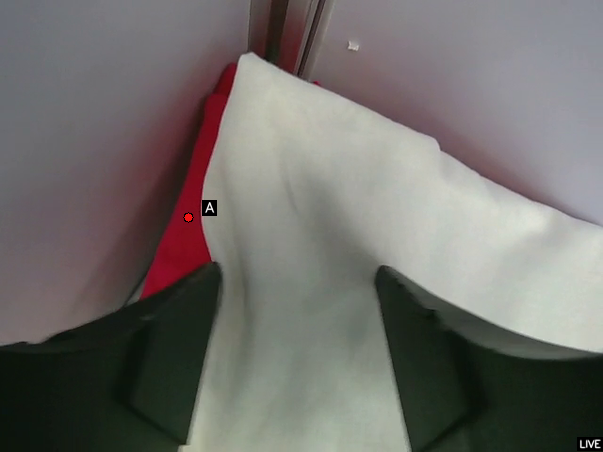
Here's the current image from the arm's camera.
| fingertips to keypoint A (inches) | 3 |
